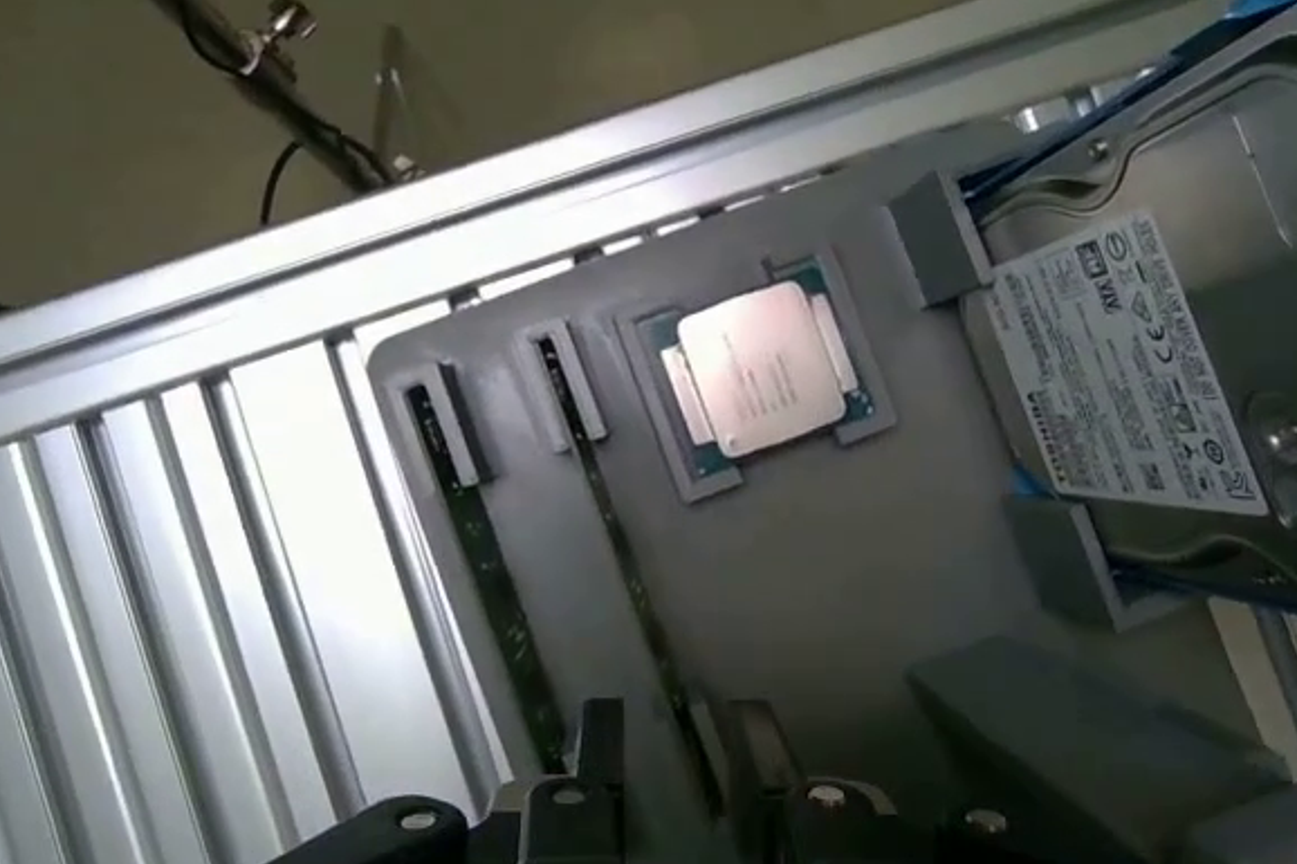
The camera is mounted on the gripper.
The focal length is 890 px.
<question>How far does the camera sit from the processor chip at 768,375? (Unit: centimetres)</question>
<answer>24.6 centimetres</answer>
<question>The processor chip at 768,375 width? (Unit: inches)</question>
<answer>1.5 inches</answer>
